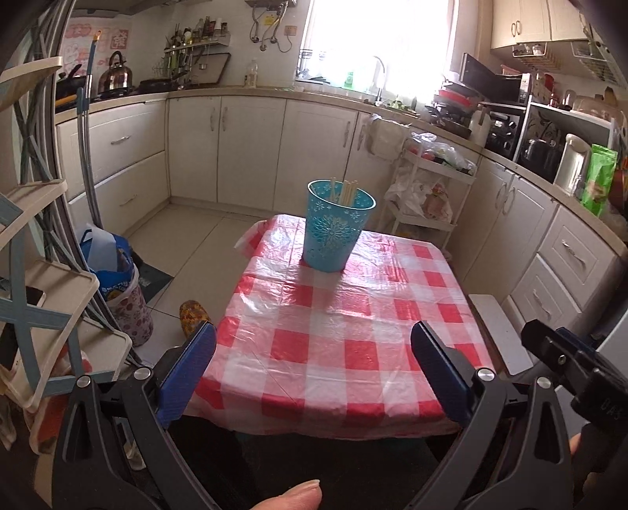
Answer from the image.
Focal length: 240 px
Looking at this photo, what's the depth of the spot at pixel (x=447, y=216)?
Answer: 113.0 cm
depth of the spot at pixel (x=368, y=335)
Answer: 37.7 cm
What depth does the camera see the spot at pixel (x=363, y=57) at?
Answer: 131.6 cm
